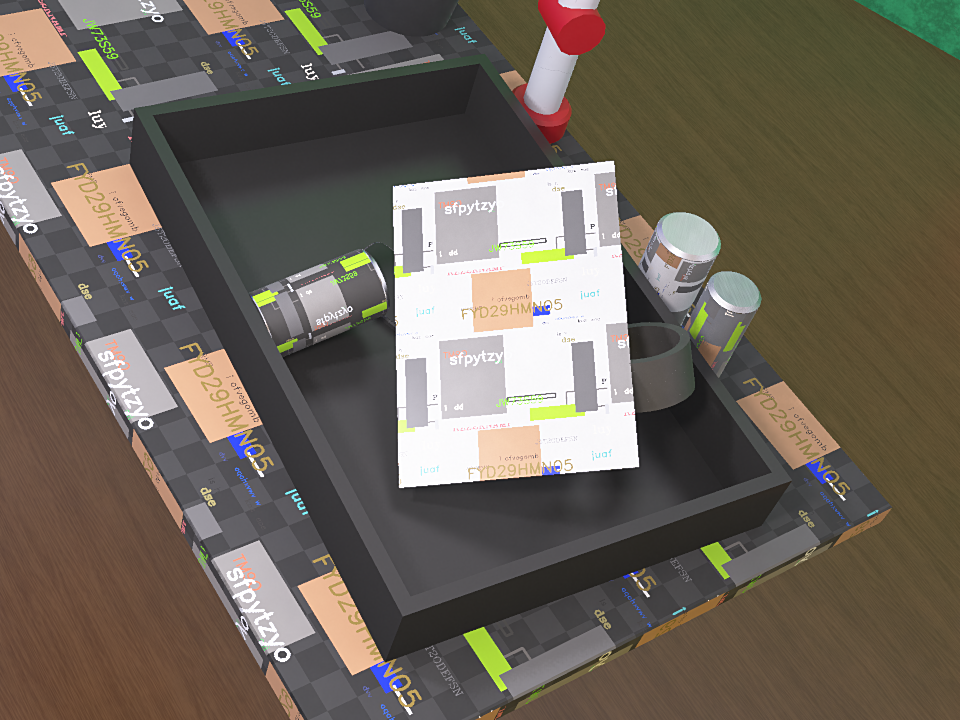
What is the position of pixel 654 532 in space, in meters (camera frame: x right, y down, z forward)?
(0.150, 0.148, 1.285)

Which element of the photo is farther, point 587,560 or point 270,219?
point 270,219

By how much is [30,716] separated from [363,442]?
3.259ft

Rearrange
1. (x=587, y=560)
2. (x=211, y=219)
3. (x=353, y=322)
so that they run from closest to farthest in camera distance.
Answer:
(x=587, y=560), (x=353, y=322), (x=211, y=219)

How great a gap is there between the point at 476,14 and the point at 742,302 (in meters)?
2.12

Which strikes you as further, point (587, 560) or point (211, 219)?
point (211, 219)

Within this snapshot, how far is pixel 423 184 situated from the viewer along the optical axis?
1.41m

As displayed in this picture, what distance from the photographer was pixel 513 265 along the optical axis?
4.486ft

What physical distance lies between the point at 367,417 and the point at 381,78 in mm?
402

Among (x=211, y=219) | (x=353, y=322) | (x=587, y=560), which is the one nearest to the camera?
(x=587, y=560)

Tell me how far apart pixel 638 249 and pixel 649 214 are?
1.49 meters

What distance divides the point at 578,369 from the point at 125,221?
0.48 m

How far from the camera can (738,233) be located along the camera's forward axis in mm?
3102

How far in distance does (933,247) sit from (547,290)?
2.09 metres

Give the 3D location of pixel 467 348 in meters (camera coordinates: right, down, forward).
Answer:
(-0.011, -0.010, 1.346)

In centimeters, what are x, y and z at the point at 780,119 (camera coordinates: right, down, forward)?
(68.1, -54.5, 338.9)

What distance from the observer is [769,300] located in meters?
2.99

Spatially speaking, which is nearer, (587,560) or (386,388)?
(587,560)

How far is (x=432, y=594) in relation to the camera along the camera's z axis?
3.884 feet

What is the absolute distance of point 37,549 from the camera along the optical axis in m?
2.25

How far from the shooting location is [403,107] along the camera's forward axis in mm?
1625

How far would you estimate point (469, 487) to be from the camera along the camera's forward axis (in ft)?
4.43

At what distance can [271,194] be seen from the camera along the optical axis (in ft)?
5.01
